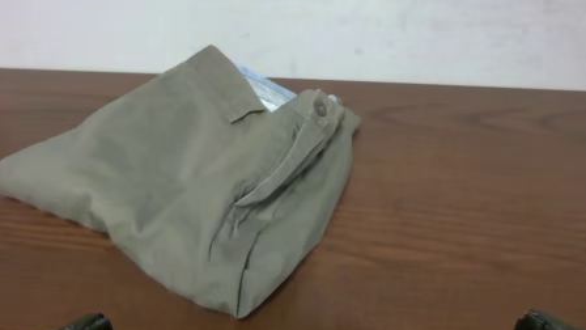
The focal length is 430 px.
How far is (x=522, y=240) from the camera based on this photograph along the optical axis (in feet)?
1.115

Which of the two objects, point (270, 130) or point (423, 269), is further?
point (270, 130)

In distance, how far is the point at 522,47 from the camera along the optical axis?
1.848ft

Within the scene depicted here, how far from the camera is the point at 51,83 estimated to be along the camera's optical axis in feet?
1.980

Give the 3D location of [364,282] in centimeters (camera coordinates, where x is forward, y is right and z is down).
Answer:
(30.6, 5.3, 8.6)

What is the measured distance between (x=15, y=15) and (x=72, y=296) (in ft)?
1.557

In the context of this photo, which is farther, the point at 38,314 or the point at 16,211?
the point at 16,211

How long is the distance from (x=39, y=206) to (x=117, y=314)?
133 mm

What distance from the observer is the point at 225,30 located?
0.585 meters

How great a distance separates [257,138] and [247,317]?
0.500 feet

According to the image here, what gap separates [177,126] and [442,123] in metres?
0.305

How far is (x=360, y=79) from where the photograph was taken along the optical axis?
0.606 metres

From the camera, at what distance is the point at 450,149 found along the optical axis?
1.501ft

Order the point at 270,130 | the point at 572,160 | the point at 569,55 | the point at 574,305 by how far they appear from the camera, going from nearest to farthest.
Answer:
the point at 574,305 < the point at 270,130 < the point at 572,160 < the point at 569,55

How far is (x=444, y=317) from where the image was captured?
280 mm

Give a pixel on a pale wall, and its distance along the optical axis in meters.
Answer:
(419, 0), 0.542 meters

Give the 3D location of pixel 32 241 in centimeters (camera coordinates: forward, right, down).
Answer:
(34.4, -20.7, 6.1)

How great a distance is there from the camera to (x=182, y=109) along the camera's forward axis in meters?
0.447
